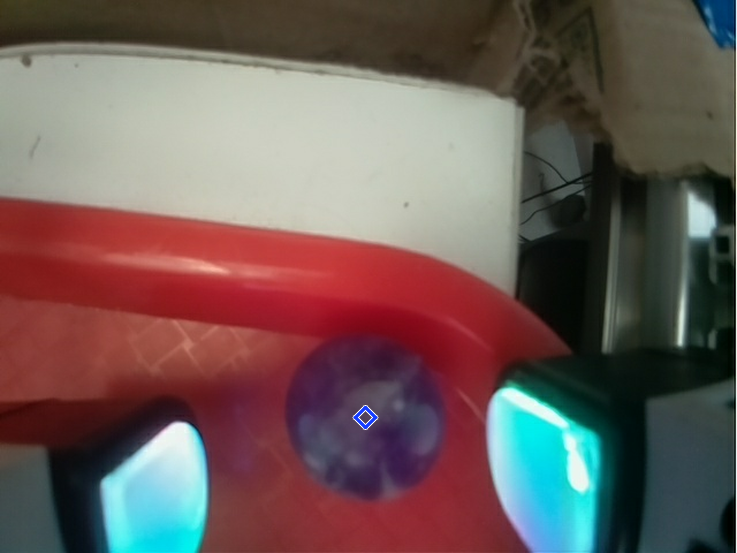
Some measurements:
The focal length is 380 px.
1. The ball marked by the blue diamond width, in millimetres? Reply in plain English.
The estimated width of the ball marked by the blue diamond is 26 mm.
